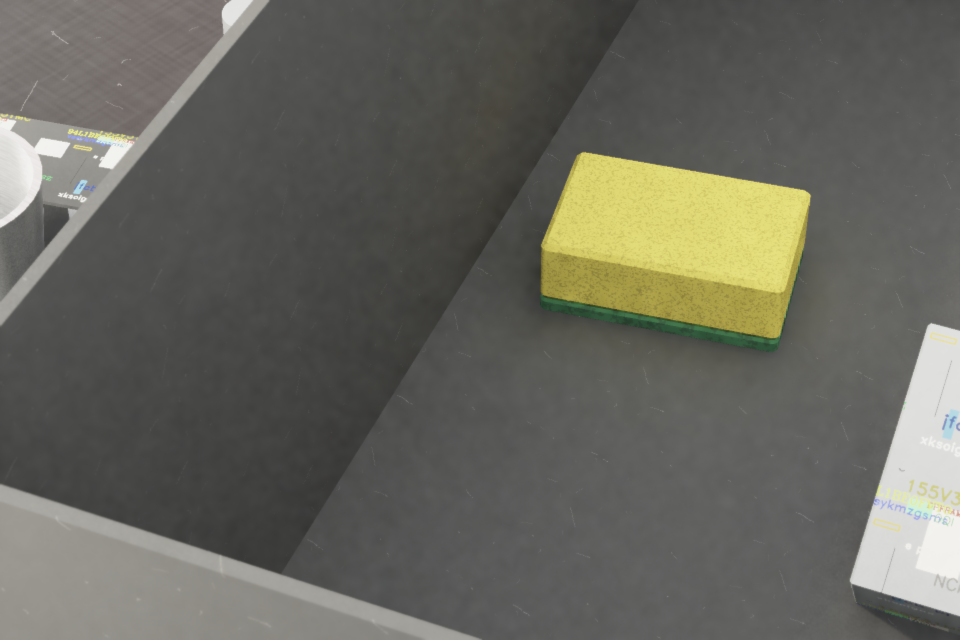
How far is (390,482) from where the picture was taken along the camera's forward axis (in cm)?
79.6

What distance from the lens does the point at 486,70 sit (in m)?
0.83

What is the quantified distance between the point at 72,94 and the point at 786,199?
31.0 centimetres

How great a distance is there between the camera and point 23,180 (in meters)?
0.80

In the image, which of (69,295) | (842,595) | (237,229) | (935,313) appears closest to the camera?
(69,295)

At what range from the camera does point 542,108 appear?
91.0cm

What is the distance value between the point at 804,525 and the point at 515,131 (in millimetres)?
202

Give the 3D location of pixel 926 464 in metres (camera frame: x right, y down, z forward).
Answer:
(0.142, 0.046, 0.728)

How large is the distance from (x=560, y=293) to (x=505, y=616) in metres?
0.15

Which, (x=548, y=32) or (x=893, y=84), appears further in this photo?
(x=893, y=84)

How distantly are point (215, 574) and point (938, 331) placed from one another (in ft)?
1.09

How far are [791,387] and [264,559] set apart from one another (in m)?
0.21

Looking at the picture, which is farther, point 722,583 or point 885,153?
point 885,153

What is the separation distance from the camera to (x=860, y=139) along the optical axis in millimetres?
934

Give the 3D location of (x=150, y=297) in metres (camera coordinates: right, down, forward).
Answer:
(-0.088, -0.006, 0.611)

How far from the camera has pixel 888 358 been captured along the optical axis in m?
0.84

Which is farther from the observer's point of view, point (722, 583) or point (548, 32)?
point (548, 32)

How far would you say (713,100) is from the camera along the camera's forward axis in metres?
0.95

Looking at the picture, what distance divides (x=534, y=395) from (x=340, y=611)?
358 millimetres

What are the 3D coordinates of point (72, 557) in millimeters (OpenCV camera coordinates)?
(-89, 52, 500)

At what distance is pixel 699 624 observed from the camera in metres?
0.75

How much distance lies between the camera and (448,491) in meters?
0.79

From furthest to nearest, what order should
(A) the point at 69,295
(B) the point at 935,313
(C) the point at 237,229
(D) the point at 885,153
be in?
1. (D) the point at 885,153
2. (B) the point at 935,313
3. (C) the point at 237,229
4. (A) the point at 69,295
